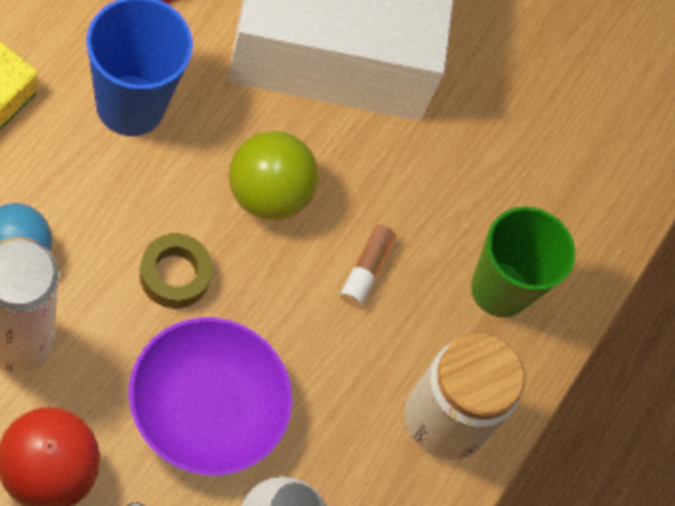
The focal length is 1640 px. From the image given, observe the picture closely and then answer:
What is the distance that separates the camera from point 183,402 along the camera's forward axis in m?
1.194

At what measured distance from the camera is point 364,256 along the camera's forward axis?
1252 millimetres

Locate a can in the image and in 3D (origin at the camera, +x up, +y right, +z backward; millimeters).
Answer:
(19, 304), at (-34, -208, -1063)

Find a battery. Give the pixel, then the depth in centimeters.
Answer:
(368, 266), 124.7 centimeters

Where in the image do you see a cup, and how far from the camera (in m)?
(137, 57), 1.268 m

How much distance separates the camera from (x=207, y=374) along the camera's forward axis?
1206mm

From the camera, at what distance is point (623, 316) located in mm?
2078

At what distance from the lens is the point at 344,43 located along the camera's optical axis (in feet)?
4.090

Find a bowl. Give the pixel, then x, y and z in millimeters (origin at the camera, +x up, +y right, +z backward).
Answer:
(209, 396), at (-105, -93, -1199)

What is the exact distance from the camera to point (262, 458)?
1164mm

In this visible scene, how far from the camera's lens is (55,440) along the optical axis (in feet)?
3.614
